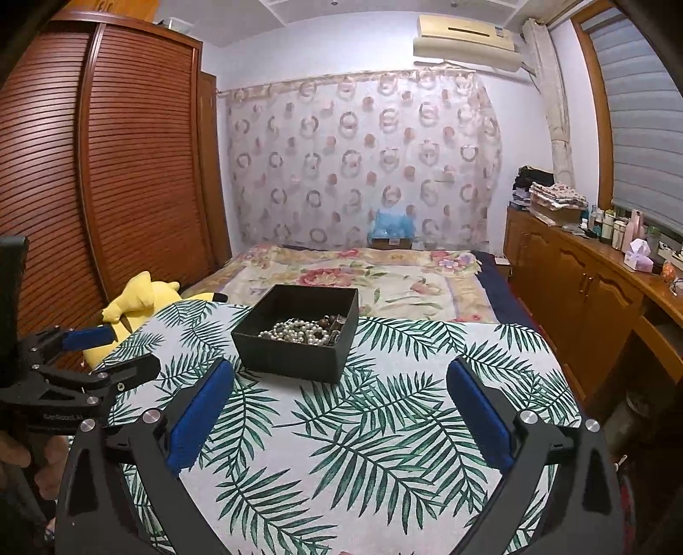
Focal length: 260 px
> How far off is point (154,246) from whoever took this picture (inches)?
37.8in
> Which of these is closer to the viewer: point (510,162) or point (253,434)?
point (253,434)
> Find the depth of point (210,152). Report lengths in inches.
73.0in
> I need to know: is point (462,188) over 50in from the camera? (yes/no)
yes
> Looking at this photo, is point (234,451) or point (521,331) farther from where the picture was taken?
point (521,331)
